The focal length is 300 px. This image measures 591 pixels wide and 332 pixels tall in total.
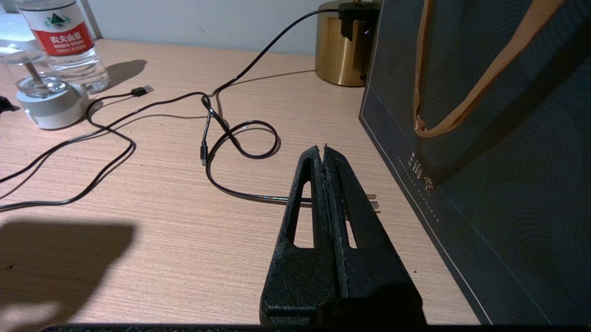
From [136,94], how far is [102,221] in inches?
9.38

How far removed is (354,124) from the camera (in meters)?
0.411

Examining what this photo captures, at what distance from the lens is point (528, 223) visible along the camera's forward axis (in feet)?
0.578

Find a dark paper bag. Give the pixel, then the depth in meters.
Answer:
(498, 139), 0.190 meters

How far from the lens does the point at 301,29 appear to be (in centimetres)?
58.2

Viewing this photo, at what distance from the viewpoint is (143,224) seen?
286 millimetres

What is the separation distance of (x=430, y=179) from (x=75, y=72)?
0.494 metres

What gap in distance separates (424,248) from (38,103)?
0.470m

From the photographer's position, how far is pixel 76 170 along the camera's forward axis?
33.9 cm

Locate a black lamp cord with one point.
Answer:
[240,139]

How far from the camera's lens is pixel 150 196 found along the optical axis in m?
0.312

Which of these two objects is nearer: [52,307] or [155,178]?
[52,307]

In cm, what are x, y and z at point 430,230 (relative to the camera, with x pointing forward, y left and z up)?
(27.8, -12.6, -5.9)

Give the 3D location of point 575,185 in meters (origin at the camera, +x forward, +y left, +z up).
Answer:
(0.149, -0.141, -0.009)

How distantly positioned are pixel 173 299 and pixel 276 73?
0.391 m

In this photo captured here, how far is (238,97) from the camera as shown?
1.492 ft

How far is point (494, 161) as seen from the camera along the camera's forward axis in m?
0.195

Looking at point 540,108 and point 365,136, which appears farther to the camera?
point 365,136

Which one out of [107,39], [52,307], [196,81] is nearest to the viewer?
[52,307]
